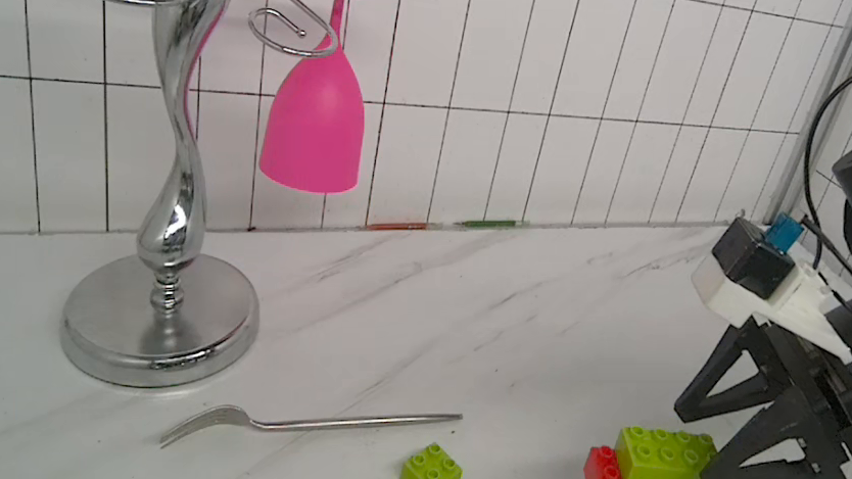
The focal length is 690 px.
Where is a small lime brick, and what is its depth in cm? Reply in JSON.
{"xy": [428, 474], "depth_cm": 48.5}
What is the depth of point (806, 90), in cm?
101.6
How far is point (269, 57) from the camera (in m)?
0.686
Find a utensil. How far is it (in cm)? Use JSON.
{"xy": [224, 415], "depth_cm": 50.1}
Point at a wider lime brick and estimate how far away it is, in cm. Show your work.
Pixel: (660, 457)
Edges: (617, 456), (703, 466)
Span in the image = sqrt((703 - 617)^2 + (466 - 456)^2) = 87 px
Actual span: about 5.5 cm
Depth = focal length * actual span / span in the image = 690 * 5.5 / 87 = 43.6 cm
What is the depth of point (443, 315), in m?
0.663
